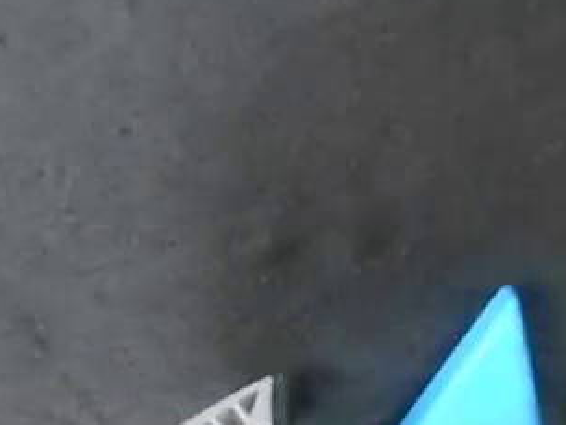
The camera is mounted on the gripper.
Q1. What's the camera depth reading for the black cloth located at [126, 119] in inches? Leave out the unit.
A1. 4.6

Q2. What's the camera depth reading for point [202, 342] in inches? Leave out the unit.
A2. 4.8

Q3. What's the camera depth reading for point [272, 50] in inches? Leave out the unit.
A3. 4.4

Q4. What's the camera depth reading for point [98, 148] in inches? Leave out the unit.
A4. 4.7

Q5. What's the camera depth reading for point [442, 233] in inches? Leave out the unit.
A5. 4.7

